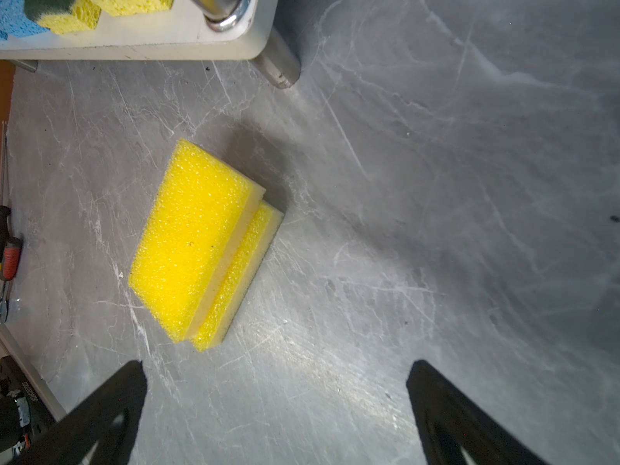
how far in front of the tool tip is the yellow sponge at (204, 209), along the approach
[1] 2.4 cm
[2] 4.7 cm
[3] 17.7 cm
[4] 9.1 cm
[4]
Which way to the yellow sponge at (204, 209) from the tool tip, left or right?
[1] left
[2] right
[1]
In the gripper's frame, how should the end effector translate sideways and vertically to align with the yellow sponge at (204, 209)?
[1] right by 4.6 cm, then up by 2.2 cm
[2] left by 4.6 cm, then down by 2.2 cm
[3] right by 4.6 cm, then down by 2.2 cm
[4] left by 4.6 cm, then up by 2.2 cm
[4]
